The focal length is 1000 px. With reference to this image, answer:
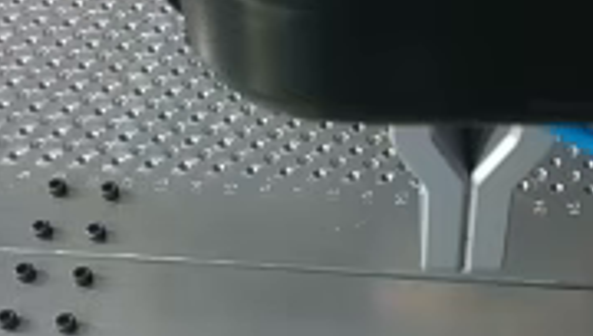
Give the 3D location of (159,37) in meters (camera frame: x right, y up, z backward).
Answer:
(-0.090, 0.086, -0.678)

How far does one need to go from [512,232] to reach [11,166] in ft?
0.967

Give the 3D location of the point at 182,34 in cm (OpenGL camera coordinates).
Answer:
(-7.5, 8.9, -68.1)

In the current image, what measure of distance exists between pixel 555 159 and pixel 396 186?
98 millimetres

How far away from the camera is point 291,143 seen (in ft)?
2.000

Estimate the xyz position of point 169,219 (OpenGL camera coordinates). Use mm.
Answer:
(-71, -29, -574)

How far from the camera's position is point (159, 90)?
0.646 meters

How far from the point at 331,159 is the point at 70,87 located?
177 mm

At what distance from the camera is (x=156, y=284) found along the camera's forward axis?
0.544m

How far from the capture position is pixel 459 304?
1.721 ft

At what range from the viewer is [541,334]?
0.509 meters

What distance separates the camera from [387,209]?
0.571 meters

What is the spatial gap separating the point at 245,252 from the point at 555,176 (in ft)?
0.616

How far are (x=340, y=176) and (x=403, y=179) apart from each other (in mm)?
37

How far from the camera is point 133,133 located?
62.1 cm

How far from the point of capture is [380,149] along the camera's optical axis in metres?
0.602

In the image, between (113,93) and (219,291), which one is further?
(113,93)

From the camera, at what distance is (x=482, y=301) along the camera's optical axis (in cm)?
52.5

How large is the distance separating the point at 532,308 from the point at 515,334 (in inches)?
0.76

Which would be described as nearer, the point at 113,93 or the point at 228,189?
the point at 228,189

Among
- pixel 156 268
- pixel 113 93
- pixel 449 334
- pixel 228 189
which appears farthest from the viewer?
pixel 113 93

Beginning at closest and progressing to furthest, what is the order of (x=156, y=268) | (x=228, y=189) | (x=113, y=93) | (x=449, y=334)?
1. (x=449, y=334)
2. (x=156, y=268)
3. (x=228, y=189)
4. (x=113, y=93)
